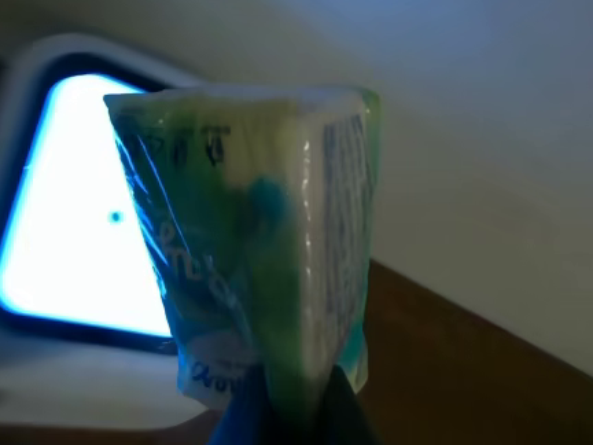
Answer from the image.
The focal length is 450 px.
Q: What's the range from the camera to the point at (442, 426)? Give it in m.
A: 0.283 m
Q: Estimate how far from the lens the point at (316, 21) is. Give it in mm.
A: 168 mm
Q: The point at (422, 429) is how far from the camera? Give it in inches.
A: 10.8 in
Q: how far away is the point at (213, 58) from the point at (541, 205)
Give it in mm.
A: 175 mm
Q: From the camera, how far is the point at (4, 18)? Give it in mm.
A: 198 mm
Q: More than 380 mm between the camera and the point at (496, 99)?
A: no
